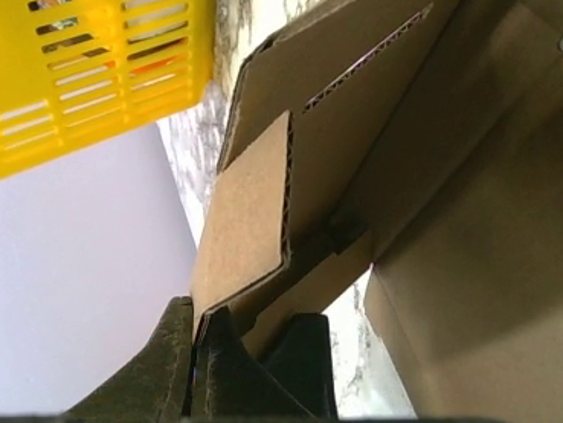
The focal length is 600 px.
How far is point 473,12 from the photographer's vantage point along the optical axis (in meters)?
0.150

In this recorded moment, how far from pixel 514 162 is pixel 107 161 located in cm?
76.1

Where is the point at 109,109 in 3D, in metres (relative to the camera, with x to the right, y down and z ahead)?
(-0.121, -0.071, 0.413)

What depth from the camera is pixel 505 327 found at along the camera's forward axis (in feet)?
0.577

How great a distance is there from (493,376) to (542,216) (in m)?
0.062

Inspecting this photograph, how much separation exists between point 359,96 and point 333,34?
0.121ft

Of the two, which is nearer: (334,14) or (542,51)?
(334,14)

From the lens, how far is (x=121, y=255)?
0.801 m

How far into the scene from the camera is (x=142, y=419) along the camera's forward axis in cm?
7.5

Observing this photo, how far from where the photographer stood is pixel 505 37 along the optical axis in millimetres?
144

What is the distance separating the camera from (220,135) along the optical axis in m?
0.474

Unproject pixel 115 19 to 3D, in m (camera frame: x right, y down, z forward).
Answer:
(-0.098, -0.113, 0.348)

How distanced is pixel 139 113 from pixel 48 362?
444 mm

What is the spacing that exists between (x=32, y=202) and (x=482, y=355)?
2.430 feet

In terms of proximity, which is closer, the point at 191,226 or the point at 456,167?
the point at 456,167

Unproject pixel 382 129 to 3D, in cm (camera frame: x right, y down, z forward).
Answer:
(3.0, -2.5, 18.8)

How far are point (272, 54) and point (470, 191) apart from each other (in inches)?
3.80

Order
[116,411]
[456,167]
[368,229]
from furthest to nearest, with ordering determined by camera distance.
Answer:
[368,229] > [456,167] > [116,411]

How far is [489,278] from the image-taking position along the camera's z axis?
0.177 meters

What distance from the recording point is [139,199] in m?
0.836

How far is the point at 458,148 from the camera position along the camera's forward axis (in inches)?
6.75

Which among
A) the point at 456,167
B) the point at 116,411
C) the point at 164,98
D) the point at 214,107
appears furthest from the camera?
the point at 214,107

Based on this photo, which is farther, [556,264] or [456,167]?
[456,167]
